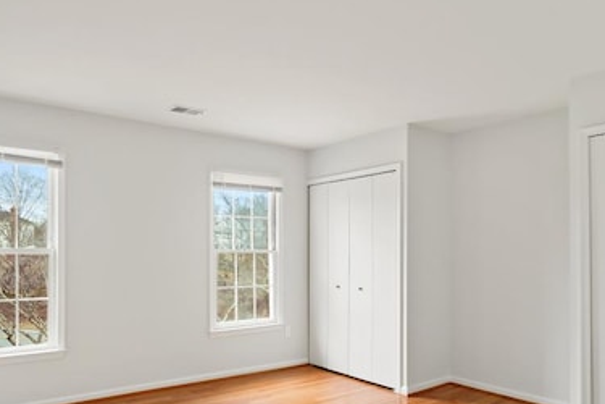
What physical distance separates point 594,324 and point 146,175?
12.1 ft

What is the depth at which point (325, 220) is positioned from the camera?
554cm

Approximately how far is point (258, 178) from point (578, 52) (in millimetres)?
3018

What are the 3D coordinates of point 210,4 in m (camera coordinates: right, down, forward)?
(-0.46, -0.96, 2.47)

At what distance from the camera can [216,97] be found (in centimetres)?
386

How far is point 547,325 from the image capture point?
14.7 feet

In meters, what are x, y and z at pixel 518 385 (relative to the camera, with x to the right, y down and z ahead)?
(1.95, 1.69, 4.58)

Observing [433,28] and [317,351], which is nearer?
[433,28]

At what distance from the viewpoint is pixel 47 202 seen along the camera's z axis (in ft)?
12.7

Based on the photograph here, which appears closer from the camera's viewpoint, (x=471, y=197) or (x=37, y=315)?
(x=37, y=315)

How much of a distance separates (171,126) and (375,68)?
2.13m

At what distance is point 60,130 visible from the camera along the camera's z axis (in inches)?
156

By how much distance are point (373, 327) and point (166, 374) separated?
209cm

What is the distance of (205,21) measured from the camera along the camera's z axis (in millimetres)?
2640

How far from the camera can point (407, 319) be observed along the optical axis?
462 cm

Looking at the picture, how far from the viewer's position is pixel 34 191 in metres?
3.82

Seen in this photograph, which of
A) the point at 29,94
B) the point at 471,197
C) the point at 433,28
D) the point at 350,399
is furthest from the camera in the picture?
the point at 471,197

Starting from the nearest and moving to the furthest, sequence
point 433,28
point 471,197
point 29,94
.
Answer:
point 433,28, point 29,94, point 471,197

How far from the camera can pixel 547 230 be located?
4554mm

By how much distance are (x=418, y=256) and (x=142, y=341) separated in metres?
2.75

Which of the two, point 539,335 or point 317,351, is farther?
point 317,351

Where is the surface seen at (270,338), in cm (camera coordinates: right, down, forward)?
(-37, 152, 527)

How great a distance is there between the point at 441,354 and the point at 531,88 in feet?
8.47
